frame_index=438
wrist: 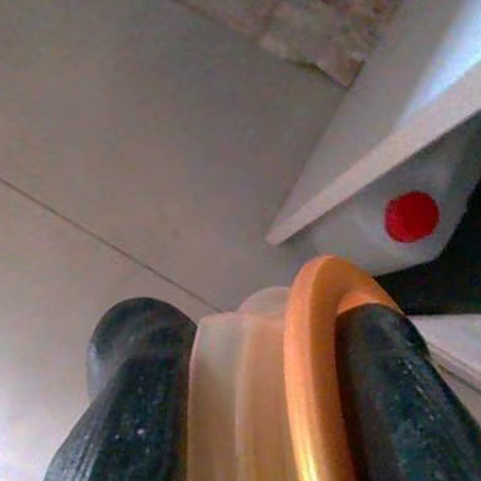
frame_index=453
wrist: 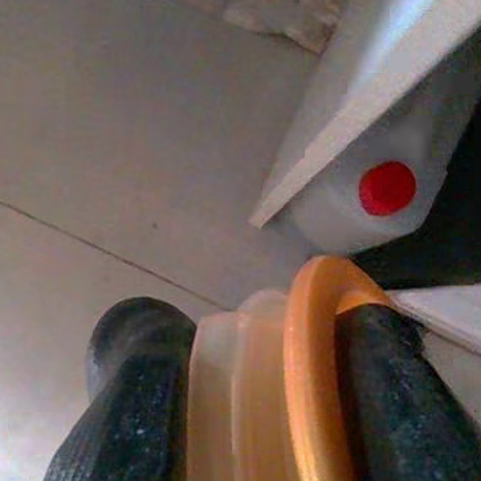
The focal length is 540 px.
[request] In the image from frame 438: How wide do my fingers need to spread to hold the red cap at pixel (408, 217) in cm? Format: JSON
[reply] {"estimate_cm": 4.6}
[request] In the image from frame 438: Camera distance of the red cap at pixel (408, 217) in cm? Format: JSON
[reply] {"estimate_cm": 46.5}
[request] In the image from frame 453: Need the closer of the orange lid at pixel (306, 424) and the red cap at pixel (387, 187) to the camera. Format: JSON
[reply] {"estimate": "orange lid"}
